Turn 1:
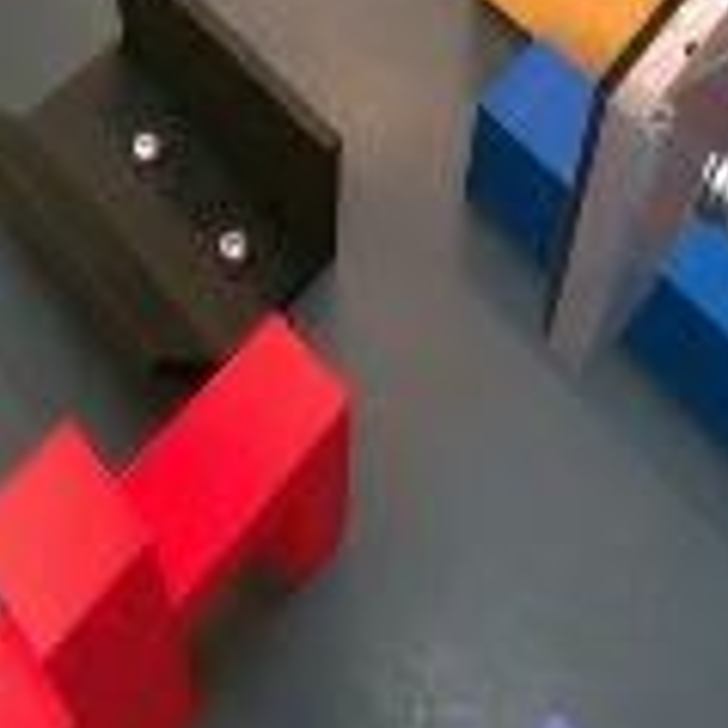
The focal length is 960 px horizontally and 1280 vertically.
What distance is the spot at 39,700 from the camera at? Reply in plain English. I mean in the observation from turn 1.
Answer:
The range from the camera to the spot at 39,700 is 8.8 inches.
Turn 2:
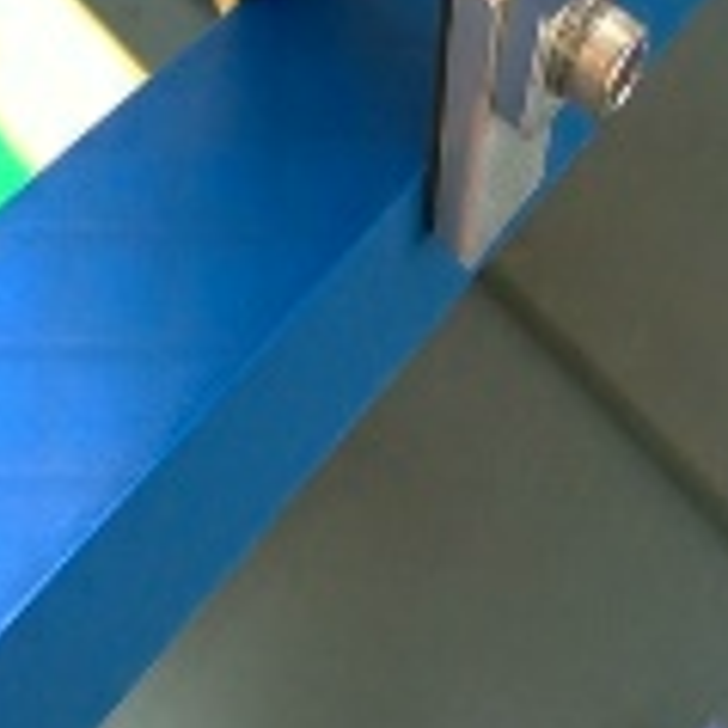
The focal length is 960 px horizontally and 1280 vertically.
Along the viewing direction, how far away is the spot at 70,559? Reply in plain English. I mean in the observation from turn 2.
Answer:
The spot at 70,559 has a depth from the camera of 4.4 inches.
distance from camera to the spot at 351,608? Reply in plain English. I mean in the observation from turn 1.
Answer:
The spot at 351,608 is at a depth of 12.0 inches.
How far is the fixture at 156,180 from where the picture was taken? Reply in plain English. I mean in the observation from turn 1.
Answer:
The z-distance from the camera to the fixture at 156,180 is 14.2 inches.
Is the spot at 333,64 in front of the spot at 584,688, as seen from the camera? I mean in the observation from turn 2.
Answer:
yes
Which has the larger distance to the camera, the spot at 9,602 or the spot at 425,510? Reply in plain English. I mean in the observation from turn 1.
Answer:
When the spot at 9,602 and the spot at 425,510 are compared by camera distance, the farther is the spot at 425,510.
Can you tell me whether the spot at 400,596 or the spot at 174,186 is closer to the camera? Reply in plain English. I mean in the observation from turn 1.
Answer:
Comparing how far the spot at 400,596 and the spot at 174,186 are from the camera, the nearer is the spot at 400,596.
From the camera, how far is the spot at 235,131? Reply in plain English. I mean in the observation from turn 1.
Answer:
The spot at 235,131 appears at a camera distance of 13.9 inches.
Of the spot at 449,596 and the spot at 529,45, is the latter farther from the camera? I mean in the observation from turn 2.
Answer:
no
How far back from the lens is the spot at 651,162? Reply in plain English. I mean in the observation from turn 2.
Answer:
The camera sees the spot at 651,162 at a depth of 14.9 inches.
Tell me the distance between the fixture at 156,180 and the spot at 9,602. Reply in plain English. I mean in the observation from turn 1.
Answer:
Measured in 3D, the distance from the fixture at 156,180 to the spot at 9,602 is 7.4 inches.
